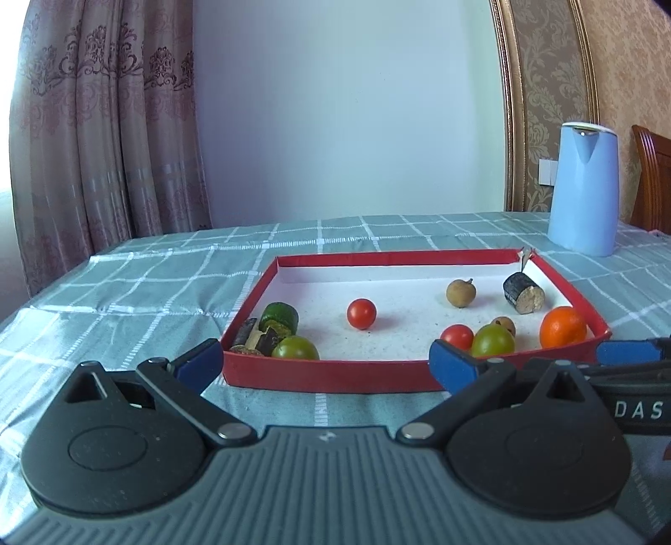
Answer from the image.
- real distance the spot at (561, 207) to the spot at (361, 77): 33.5 inches
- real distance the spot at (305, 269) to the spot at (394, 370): 8.0 inches
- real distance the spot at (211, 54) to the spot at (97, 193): 31.0 inches
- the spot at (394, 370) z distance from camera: 7.3 inches
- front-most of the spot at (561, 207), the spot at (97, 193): the spot at (561, 207)
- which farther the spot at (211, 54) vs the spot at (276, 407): the spot at (211, 54)
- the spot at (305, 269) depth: 14.4 inches
